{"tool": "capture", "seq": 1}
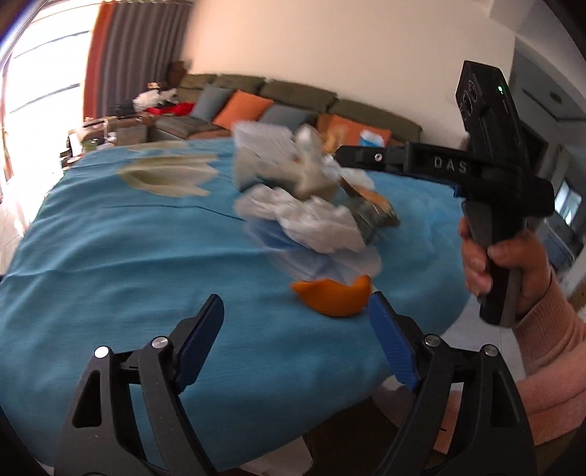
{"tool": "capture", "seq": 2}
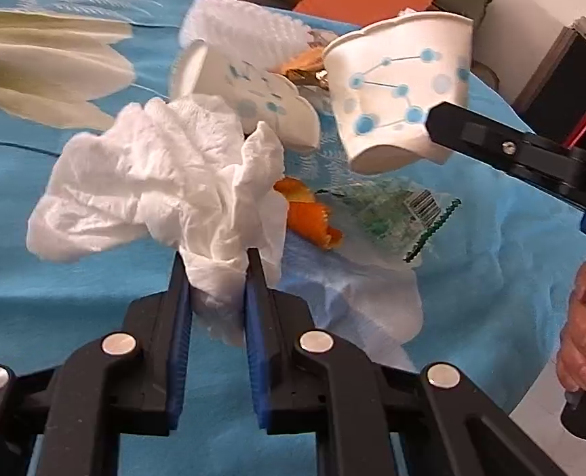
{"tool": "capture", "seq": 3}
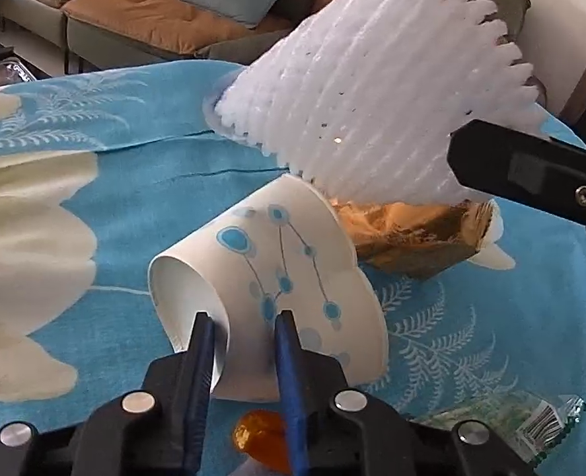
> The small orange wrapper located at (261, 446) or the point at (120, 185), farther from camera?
point at (120, 185)
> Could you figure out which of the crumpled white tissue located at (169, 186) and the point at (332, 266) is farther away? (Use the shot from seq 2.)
point at (332, 266)
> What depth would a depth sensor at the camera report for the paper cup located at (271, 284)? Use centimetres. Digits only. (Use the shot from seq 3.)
13.1
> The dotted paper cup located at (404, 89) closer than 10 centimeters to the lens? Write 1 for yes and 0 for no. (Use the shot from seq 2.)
0
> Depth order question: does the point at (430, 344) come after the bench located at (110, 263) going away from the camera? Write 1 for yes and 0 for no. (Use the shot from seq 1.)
0
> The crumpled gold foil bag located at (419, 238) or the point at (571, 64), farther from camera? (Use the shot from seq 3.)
point at (571, 64)
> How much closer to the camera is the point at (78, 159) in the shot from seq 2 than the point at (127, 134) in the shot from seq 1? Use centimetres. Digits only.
63.9
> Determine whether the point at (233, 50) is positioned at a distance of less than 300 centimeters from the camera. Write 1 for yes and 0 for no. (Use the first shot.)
1
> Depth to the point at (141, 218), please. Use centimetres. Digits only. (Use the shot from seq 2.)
11.5
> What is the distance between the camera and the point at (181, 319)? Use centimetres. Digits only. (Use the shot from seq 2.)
9.1
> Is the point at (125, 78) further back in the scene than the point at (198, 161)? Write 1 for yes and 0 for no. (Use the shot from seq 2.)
1
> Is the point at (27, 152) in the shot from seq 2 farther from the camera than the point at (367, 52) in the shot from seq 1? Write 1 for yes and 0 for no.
0
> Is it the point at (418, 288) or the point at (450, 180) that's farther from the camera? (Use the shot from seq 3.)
point at (418, 288)
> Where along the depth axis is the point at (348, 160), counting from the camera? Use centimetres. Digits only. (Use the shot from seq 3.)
12.1
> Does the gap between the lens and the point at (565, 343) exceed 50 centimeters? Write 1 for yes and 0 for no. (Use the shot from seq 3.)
0
